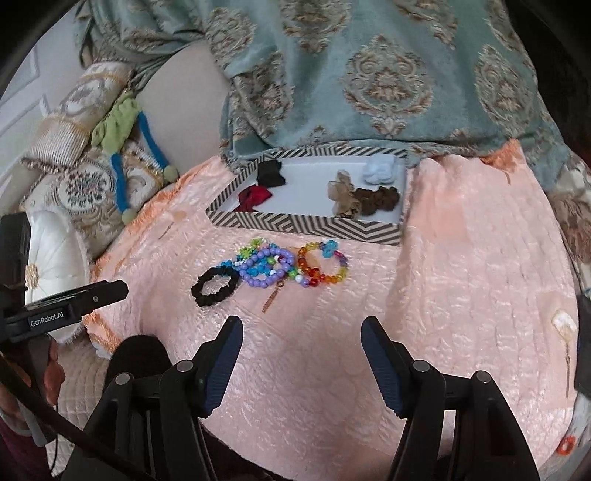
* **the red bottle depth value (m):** not in this picture
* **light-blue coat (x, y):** not in this picture
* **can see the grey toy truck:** N
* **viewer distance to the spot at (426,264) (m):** 0.229
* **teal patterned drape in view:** Y
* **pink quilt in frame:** Y
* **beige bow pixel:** (342,192)
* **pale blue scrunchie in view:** Y
